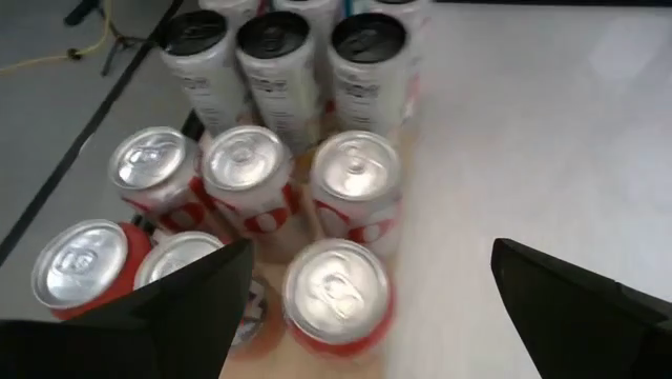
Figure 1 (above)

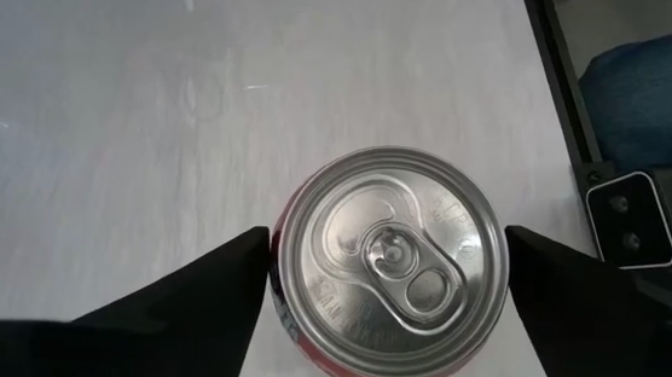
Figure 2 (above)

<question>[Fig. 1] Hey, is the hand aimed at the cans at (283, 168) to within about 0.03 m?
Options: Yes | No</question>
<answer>No</answer>
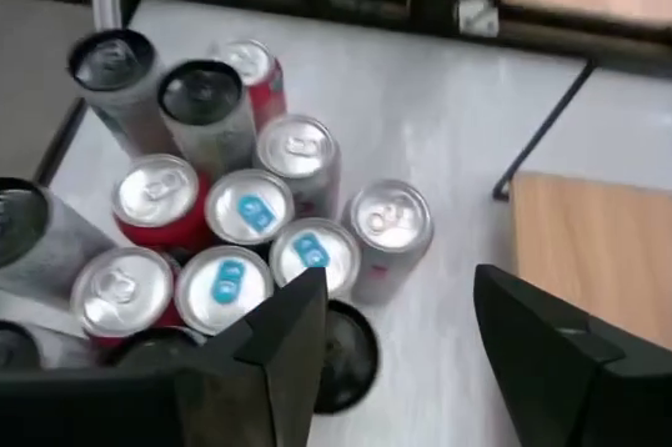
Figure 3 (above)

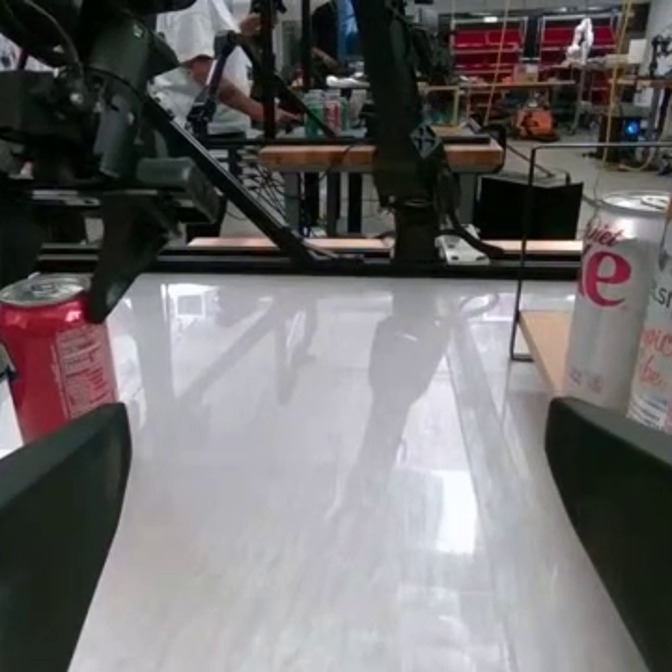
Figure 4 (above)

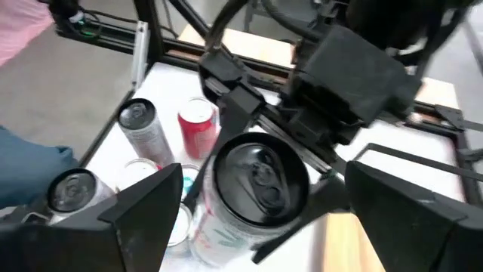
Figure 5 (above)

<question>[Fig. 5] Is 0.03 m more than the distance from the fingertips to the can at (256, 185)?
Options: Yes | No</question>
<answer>Yes</answer>
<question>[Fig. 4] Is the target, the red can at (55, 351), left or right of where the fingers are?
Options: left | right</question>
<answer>left</answer>
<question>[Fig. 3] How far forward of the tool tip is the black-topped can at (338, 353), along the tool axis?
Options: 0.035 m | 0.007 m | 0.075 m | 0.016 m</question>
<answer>0.075 m</answer>
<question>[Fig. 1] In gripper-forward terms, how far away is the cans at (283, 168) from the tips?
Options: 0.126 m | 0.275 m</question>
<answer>0.126 m</answer>
